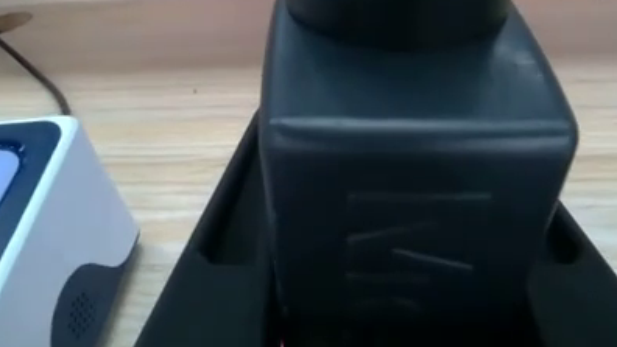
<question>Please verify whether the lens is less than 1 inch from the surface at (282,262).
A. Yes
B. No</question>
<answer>B</answer>
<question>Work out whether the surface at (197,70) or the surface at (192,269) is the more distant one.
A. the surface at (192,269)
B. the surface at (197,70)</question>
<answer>B</answer>
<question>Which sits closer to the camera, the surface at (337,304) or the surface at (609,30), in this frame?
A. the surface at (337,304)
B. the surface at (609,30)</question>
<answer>A</answer>
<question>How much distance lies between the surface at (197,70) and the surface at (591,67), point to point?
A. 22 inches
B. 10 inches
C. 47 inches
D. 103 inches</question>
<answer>B</answer>
